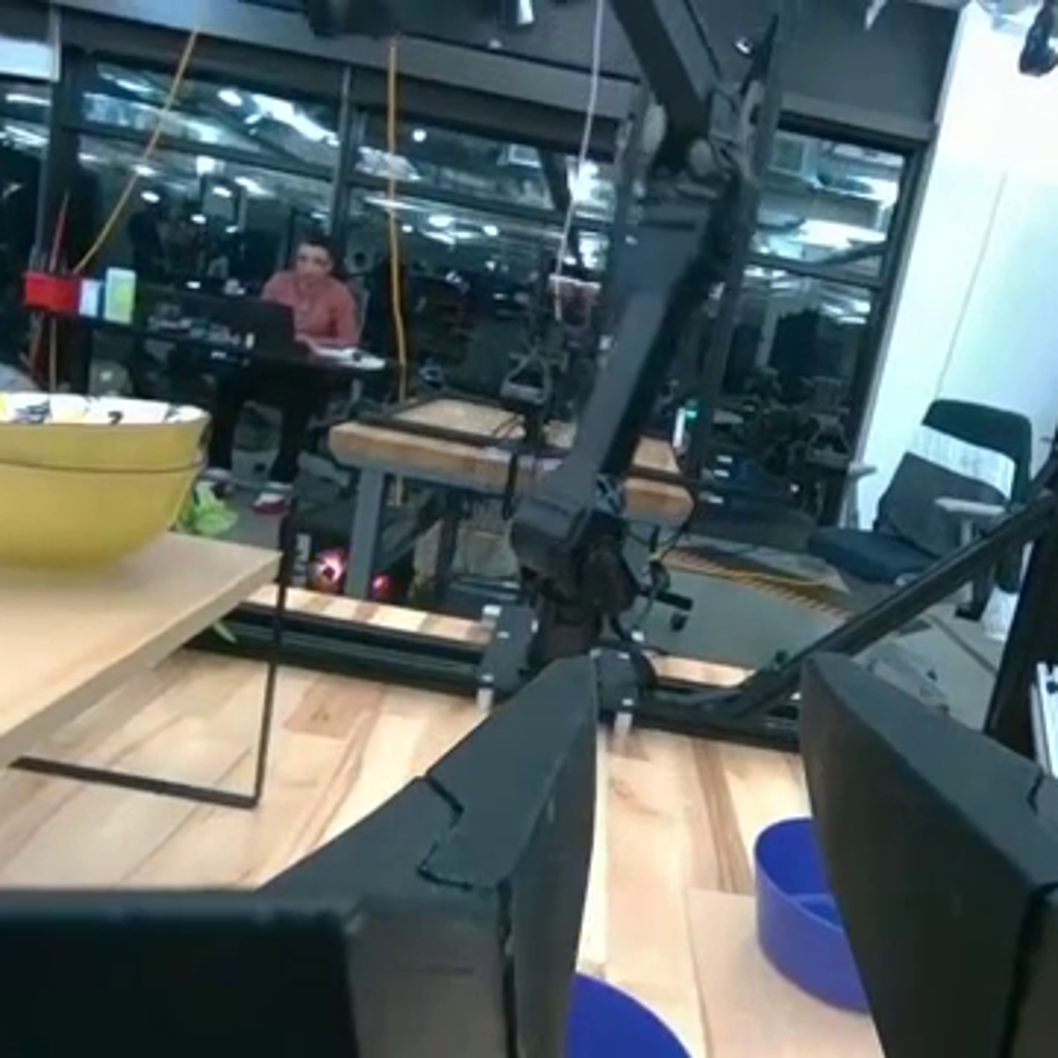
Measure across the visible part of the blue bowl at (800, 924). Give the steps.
Real size ≈ 9.5 cm
Edges: (769, 828), (820, 997)
Size in the image = sqrt((820 - 769)^2 + (997 - 828)^2) = 177 px
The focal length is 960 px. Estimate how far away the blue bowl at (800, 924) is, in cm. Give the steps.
Distance = focal length * real size / size in the image = 960 * 9.5 / 177 = 51.5 cm
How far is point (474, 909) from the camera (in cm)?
5.4
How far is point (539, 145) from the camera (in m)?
3.823
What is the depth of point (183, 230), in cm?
390.9
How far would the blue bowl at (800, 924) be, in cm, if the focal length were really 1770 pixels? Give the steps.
Distance = focal length * real size / size in the image = 1770 * 9.5 / 177 = 95.0 cm
